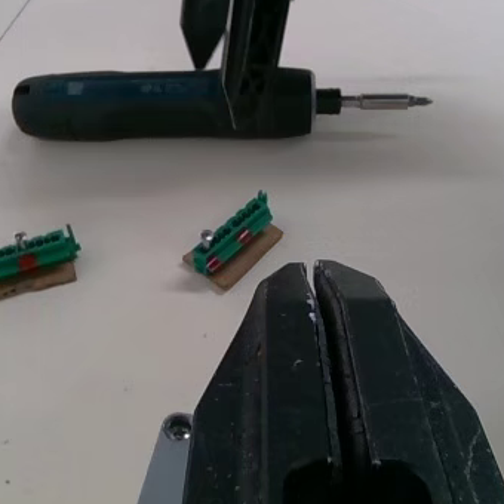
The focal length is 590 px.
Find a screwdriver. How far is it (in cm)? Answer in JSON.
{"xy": [94, 104], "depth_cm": 33.3}
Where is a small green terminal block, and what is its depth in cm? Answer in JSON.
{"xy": [218, 245], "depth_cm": 26.4}
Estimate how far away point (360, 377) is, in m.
0.065
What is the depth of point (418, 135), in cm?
34.1
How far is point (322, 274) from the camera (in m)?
0.086
